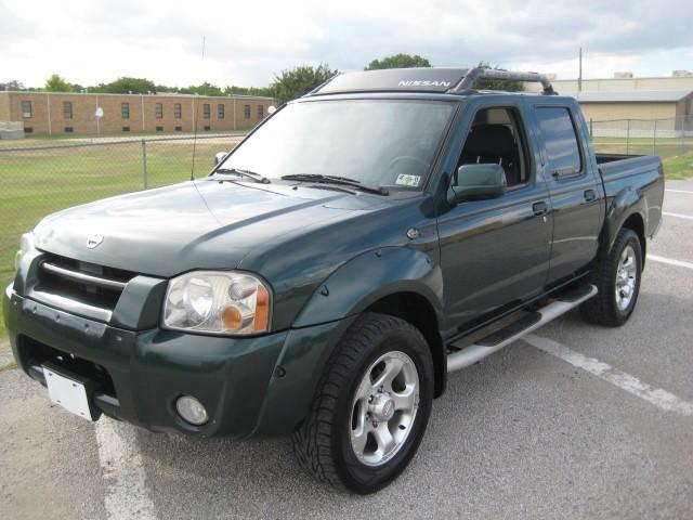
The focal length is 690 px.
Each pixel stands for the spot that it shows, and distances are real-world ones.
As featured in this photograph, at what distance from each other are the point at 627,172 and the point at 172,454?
164 inches

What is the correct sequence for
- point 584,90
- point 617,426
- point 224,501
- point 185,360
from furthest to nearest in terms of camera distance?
point 584,90
point 617,426
point 224,501
point 185,360

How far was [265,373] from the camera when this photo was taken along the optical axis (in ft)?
8.82

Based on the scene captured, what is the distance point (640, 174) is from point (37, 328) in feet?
16.0

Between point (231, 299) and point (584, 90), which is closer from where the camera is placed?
point (231, 299)

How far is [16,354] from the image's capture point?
3.28 m

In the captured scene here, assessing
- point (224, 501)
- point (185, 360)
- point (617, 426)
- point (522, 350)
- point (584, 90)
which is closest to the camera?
point (185, 360)

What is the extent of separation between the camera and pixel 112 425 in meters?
3.88

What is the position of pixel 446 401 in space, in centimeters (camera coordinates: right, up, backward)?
(61, -86, -420)

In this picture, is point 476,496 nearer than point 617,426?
Yes

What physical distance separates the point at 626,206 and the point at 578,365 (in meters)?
1.45

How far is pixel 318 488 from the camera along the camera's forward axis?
3.26 meters

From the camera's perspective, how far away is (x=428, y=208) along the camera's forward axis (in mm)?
3516

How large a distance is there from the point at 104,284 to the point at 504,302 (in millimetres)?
2388

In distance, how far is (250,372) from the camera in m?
2.65

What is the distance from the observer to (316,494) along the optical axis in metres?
3.21

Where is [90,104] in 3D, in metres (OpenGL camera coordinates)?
(-24.06, 14.60, -64.75)

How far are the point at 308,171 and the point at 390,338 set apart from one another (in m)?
1.28

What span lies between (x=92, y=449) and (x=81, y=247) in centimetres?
119

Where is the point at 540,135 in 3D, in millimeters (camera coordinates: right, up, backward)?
(1292, 824, -4582)

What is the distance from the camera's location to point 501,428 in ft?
12.6

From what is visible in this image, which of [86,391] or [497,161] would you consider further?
[497,161]

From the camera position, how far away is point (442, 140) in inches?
149
